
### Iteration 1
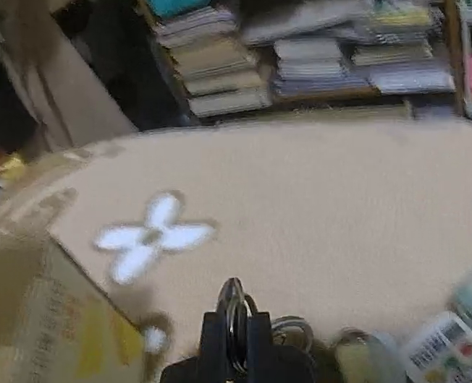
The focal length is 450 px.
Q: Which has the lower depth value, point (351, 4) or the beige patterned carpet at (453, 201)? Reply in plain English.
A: The beige patterned carpet at (453, 201).
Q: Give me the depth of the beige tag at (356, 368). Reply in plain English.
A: Looks like 0.215 m.
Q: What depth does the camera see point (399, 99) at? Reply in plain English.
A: Estimated at 1.008 m.

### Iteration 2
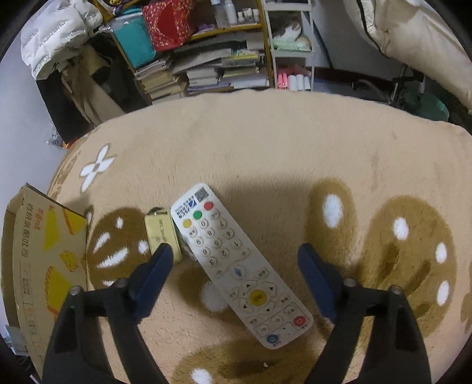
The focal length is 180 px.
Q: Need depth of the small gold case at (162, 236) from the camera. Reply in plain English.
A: The camera is 0.151 m from the small gold case at (162, 236).
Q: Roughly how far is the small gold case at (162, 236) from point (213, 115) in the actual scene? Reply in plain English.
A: About 0.168 m.
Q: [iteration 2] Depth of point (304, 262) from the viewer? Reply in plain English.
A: 0.095 m or so.
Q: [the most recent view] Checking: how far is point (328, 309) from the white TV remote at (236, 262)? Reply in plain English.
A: It comes to 0.075 m.
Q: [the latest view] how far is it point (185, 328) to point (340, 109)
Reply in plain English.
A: Somewhere around 0.307 m.
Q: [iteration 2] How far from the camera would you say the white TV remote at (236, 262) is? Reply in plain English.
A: Approximately 0.125 m.
